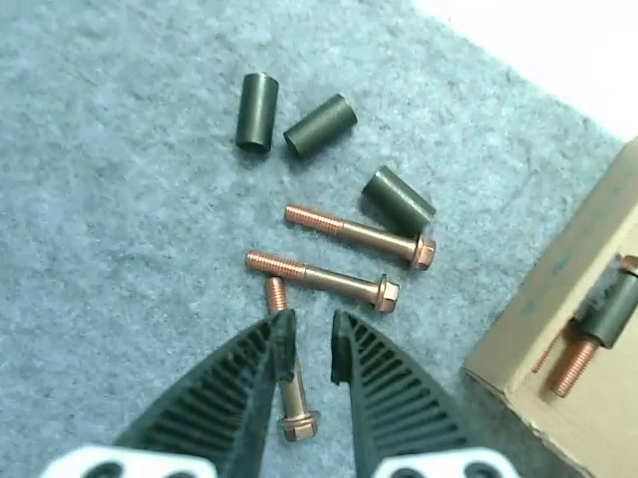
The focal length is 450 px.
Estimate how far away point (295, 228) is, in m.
0.23
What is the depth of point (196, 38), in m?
0.23
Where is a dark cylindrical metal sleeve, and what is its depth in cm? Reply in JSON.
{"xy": [255, 121], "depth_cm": 21.5}
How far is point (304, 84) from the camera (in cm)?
23.3
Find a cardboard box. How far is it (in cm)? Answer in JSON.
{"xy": [590, 425], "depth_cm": 21.6}
